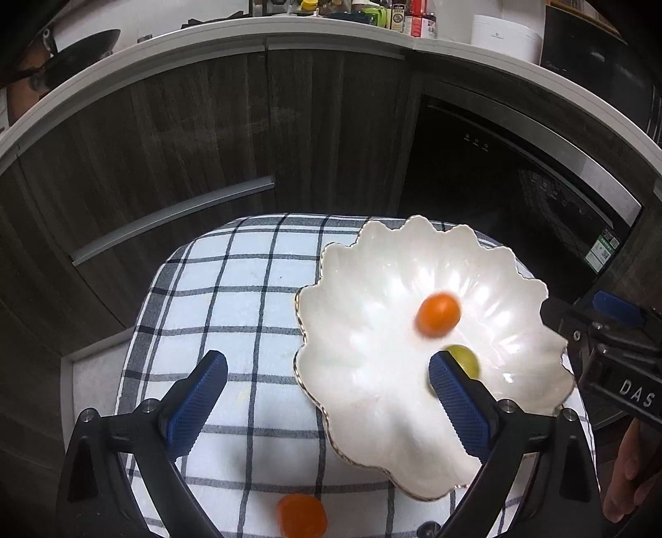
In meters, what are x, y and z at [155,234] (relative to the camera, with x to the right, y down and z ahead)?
(-0.421, -0.114, 0.509)

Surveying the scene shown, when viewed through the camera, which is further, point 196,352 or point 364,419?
point 196,352

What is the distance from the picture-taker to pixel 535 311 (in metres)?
0.221

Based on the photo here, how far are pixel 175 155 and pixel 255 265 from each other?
34.9cm

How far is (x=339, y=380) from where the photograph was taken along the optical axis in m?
0.205

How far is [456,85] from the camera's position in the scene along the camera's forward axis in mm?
406

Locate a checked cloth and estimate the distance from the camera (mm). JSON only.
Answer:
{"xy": [231, 289], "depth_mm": 287}

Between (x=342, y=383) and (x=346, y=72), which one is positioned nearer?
(x=342, y=383)

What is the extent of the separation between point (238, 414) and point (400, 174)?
76.6cm

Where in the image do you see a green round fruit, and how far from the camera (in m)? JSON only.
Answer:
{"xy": [466, 359], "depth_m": 0.204}

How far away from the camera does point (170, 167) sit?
42.6 cm

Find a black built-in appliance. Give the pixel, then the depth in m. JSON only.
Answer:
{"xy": [517, 199], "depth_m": 0.416}

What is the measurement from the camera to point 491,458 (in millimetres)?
43

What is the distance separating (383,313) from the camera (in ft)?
0.888

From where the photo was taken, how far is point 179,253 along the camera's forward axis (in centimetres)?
32.0

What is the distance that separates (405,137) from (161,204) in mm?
676

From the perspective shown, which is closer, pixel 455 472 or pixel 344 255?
pixel 455 472

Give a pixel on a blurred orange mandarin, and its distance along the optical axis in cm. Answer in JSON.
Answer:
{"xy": [438, 315], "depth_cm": 22.9}

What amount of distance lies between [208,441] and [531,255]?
64.7cm

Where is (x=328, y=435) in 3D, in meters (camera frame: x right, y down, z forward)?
(0.000, 0.098, 0.141)

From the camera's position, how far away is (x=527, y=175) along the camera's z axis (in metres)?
0.369

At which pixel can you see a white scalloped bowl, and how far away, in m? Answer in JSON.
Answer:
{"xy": [364, 265], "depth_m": 0.271}
